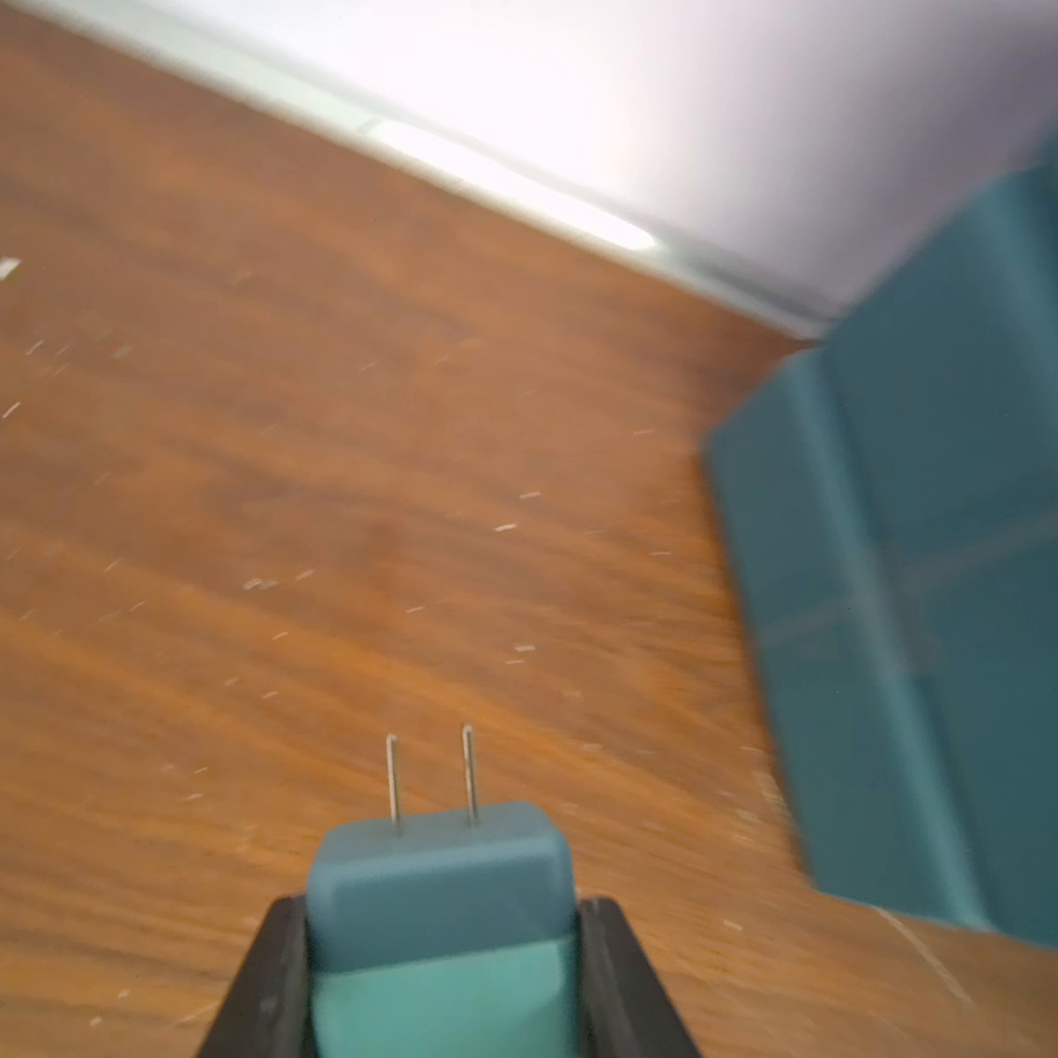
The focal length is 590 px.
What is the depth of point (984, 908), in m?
0.184
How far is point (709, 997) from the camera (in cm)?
23.2
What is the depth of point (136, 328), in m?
0.254
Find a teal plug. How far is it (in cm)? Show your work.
Position in the image: (444, 894)
Endpoints: (307, 893), (574, 891)
Size in the image = sqrt((574 - 307)^2 + (893 - 891)^2) = 267 px
True size: about 3.6 cm
Depth = focal length * true size / size in the image = 590 * 3.6 / 267 = 8.0 cm
